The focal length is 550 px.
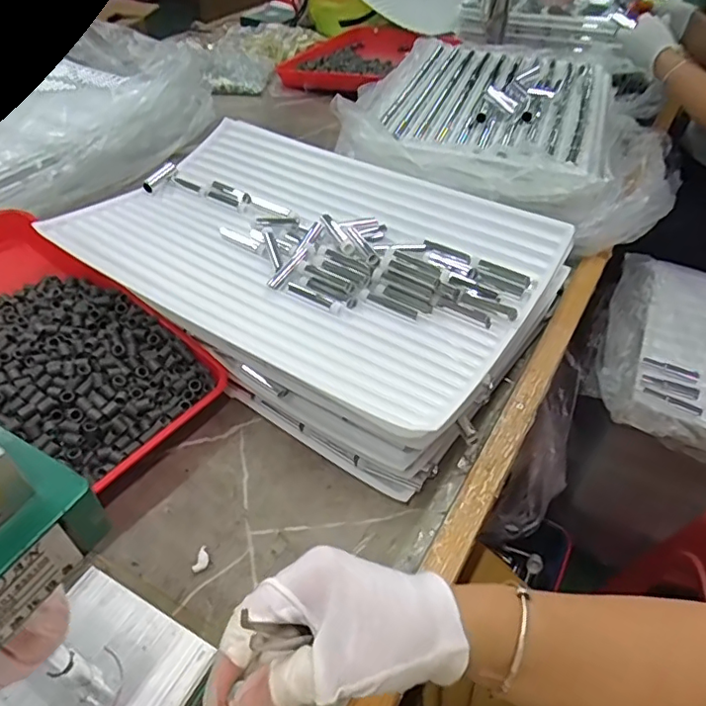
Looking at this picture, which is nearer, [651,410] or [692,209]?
[651,410]

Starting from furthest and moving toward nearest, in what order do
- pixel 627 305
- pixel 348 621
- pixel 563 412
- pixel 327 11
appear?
pixel 327 11 → pixel 627 305 → pixel 563 412 → pixel 348 621

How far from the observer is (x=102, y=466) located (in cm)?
49.7

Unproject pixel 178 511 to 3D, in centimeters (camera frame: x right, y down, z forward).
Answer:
(-15.5, 14.1, 48.7)

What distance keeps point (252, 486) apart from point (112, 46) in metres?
1.011

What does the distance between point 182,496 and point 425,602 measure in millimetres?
292

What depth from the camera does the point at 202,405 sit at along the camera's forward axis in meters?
0.545

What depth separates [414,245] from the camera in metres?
0.593

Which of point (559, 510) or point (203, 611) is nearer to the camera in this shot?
point (203, 611)

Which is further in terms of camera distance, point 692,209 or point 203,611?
point 692,209

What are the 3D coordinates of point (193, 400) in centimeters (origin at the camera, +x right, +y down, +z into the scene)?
(-15.7, 4.7, 54.1)

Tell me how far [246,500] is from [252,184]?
0.406m

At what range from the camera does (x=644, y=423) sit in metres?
0.781

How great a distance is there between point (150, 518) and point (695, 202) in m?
1.066

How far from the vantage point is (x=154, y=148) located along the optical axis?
0.932 m

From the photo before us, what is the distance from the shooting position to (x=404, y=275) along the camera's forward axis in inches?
21.61

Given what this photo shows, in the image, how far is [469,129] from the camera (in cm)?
76.0

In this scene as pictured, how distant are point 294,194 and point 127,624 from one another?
497 mm

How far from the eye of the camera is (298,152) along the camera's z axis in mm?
726

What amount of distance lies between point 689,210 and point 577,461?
20.84 inches

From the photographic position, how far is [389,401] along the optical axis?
43.7 cm

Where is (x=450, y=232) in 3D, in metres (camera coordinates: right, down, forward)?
(0.108, -0.134, 0.612)

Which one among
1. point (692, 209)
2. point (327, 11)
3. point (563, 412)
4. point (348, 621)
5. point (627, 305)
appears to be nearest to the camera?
point (348, 621)
